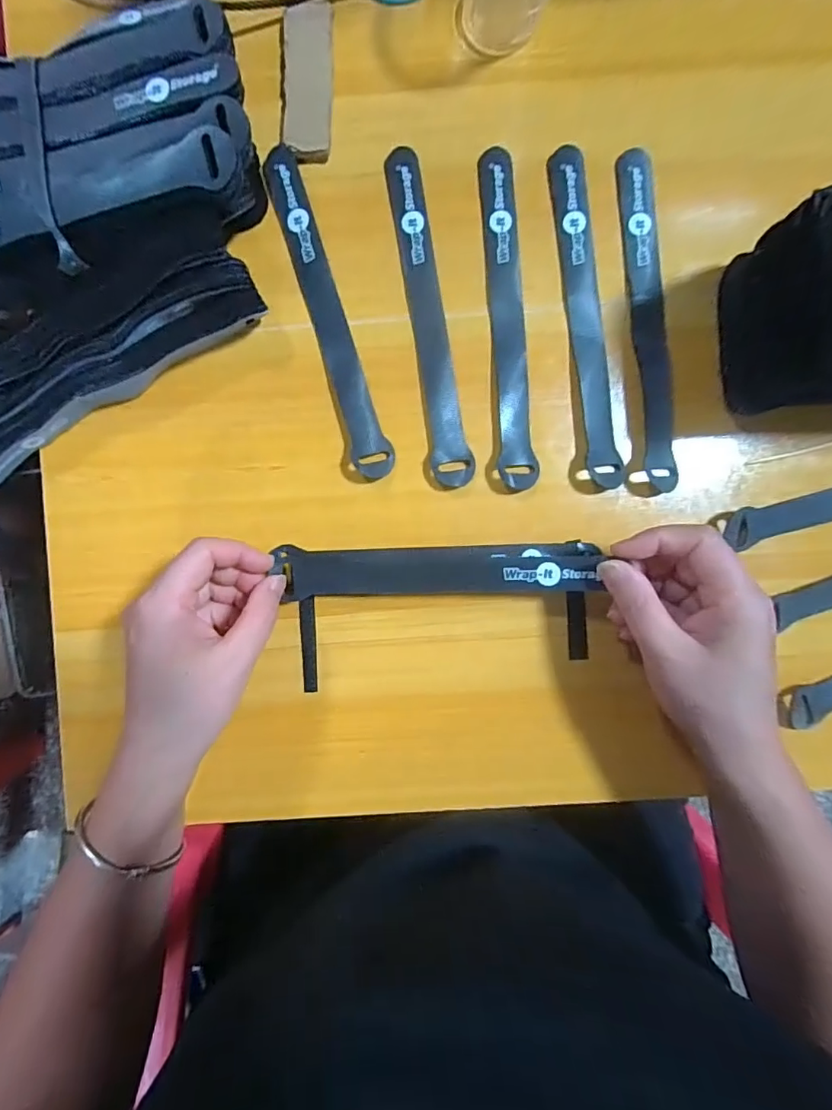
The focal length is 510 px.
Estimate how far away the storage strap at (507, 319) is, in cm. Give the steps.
Edges: (498, 146), (518, 492)
Real size ≈ 20.9 cm
Size in the image = √((518 - 498)² + (492 - 146)²) = 347 px
Distance = focal length · real size / size in the image = 510 · 20.9 / 347 = 30.7 cm
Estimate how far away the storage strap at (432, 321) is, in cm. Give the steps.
Edges: (404, 146), (454, 489)
Real size ≈ 21.0 cm
Size in the image = √((454 - 404)² + (489 - 146)²) = 347 px
Distance = focal length · real size / size in the image = 510 · 21.0 / 347 = 30.9 cm
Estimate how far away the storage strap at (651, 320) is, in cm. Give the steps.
Edges: (631, 148), (664, 494)
Real size ≈ 20.8 cm
Size in the image = √((664 - 631)² + (494 - 148)²) = 348 px
Distance = focal length · real size / size in the image = 510 · 20.8 / 348 = 30.5 cm
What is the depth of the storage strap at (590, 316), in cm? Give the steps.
Edges: (562, 148), (607, 489)
Real size ≈ 20.6 cm
Size in the image = √((607 - 562)² + (489 - 148)²) = 344 px
Distance = focal length · real size / size in the image = 510 · 20.6 / 344 = 30.5 cm
